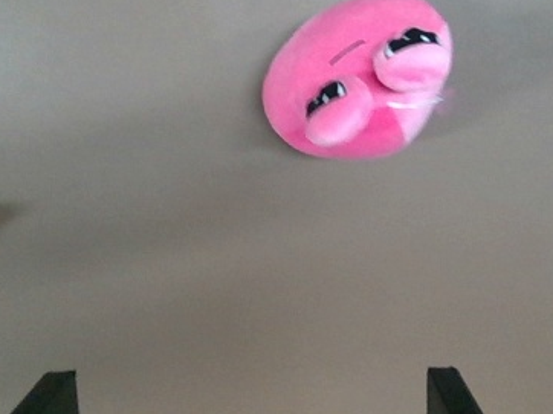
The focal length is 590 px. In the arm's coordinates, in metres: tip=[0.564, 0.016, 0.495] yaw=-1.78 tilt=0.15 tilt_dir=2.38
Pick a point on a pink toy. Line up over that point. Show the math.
Pink toy: at (352, 90)
Spot straight below the gripper: (306, 141)
Gap right in the image ≈ 0.035 m
Gap up in the image ≈ 0.041 m
Image right, in the arm's axes = (cos(yaw), sin(yaw)) = (cos(-1.78), sin(-1.78)) = (-0.208, -0.978)
Image up, in the arm's axes = (-sin(yaw), cos(yaw)) = (0.978, -0.208)
Move = gap right · image right + gap up · image up = 0.035 · (-0.208, -0.978) + 0.041 · (0.978, -0.208) = (0.033, -0.043) m
Goal = tip + move = (0.564, 0.016) + (0.033, -0.043) = (0.597, -0.027) m
Length of the move = √(0.033² + (-0.043)²) = 0.054 m
Lined up before the move (within 0.02 m)? 0.054 ≥ 0.02, so no
